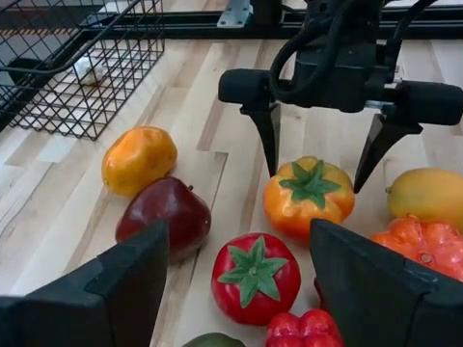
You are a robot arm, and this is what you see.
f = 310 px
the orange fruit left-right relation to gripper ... left
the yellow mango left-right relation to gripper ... right
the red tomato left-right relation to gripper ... right
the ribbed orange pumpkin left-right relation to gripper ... right
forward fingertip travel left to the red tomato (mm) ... 86
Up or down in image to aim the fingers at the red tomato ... down
